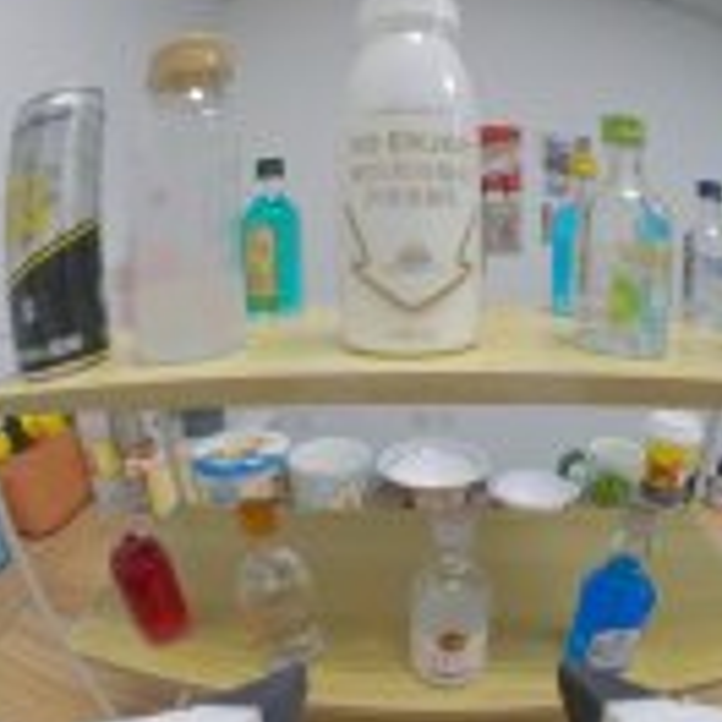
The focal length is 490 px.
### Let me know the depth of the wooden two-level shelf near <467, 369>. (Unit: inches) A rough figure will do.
about 6 inches

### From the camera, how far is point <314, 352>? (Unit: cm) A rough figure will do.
about 18 centimetres

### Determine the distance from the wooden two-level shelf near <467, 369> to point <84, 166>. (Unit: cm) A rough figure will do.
about 20 centimetres

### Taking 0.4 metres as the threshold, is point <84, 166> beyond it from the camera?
no

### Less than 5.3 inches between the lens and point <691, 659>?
no

